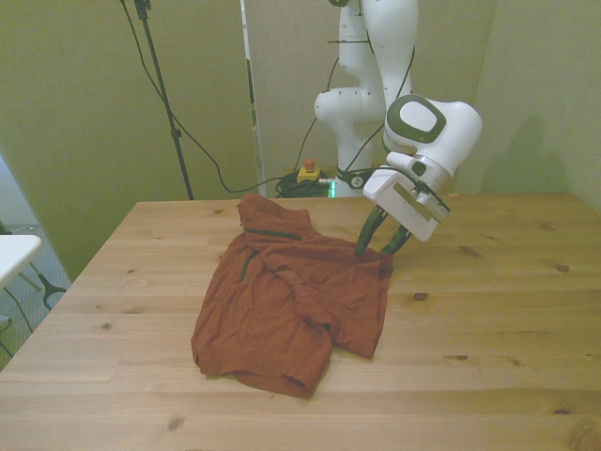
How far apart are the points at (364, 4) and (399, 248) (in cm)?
49.8
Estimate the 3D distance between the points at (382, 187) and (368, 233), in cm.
9.2
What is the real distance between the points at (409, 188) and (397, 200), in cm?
3.3
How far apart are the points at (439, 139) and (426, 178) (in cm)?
7.8
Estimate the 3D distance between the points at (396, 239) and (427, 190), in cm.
11.6
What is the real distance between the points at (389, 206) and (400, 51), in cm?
34.3
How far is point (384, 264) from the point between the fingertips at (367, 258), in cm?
4.0
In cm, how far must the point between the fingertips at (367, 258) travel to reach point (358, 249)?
4.2
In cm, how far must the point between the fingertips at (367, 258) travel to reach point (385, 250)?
4.8
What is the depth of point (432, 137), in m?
0.676
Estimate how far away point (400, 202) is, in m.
0.689
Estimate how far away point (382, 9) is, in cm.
71.1
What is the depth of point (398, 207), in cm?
69.1
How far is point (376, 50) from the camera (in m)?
0.779
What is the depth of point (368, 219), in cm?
70.1
